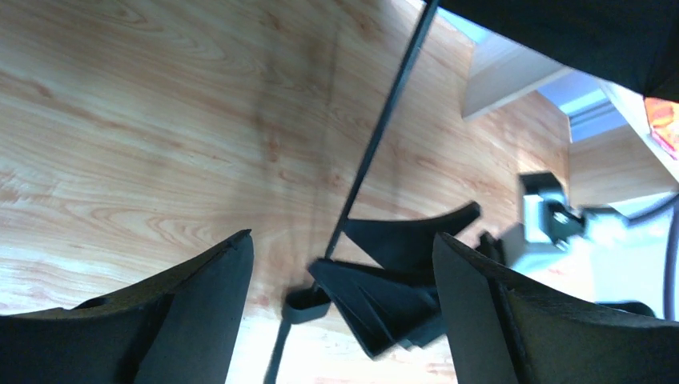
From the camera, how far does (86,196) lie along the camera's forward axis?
0.966 feet

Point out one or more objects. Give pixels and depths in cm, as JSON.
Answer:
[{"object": "handle", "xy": [304, 303], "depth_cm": 37.0}]

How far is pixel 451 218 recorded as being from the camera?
0.295 metres

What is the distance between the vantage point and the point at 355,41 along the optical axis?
0.532m

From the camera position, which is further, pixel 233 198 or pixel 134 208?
pixel 233 198

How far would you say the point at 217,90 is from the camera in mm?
385

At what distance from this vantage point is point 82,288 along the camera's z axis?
278 millimetres

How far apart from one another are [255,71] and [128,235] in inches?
9.22

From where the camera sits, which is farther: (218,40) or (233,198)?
(218,40)

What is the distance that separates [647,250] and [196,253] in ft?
2.947

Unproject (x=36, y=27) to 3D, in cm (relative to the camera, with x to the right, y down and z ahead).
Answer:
(-27.4, -14.9, 30.4)

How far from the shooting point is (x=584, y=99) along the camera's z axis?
88.8cm

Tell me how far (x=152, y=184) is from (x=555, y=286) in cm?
72.3

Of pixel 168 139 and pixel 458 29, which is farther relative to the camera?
pixel 458 29

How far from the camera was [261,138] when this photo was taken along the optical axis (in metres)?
0.401

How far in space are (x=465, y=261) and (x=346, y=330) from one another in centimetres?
32.6

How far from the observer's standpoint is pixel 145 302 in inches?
2.85

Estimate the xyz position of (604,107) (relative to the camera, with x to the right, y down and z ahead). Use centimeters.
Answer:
(65.7, -22.3, 86.9)
